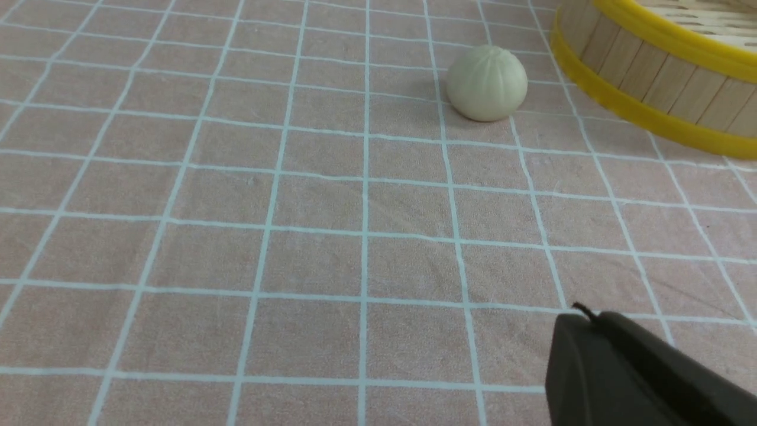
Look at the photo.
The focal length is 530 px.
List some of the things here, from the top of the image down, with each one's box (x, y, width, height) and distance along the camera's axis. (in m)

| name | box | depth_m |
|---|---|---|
| yellow rimmed wooden basket | [551, 0, 206, 159] | 0.333 |
| pale green round object | [446, 45, 82, 77] | 0.329 |

